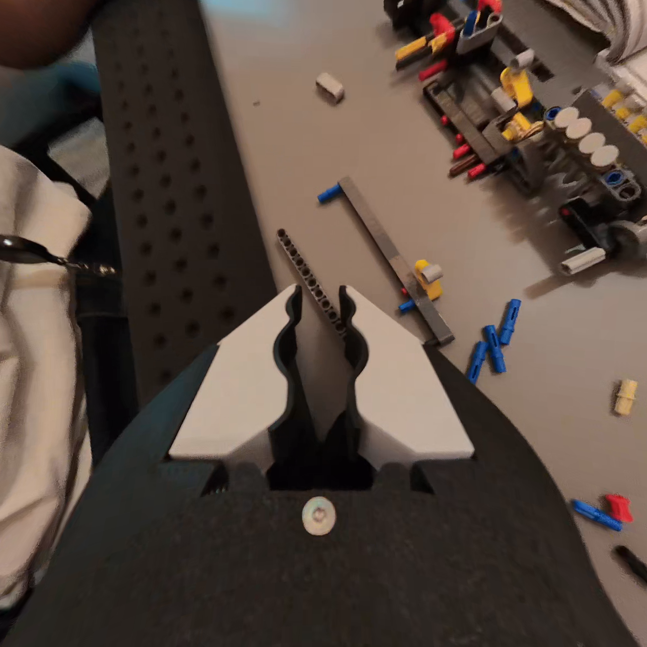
camera to the spot at 153,86 longer than camera to the spot at 486,12? (yes/no) yes
What's nearer the camera in this picture, the spot at 226,591 or the spot at 408,19? spot at 226,591
Looking at this photo, is the spot at 368,408 farther from the camera than the spot at 224,222? (yes/no) no
Report the depth value at the spot at 292,198. Report lengths in cm. Just the number. 19.2
I'd like to know the distance between the spot at 226,591 and the spot at 224,222. Report lengths in cm. Just the number. 17.6
